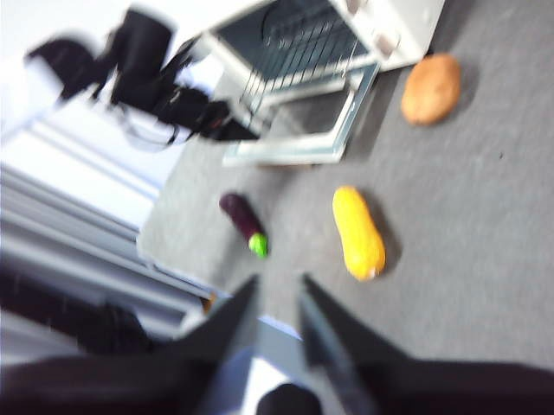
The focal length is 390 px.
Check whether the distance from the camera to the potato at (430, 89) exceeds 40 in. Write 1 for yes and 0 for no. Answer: 0
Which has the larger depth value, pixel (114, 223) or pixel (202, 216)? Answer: pixel (114, 223)
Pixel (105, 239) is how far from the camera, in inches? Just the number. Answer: 62.9
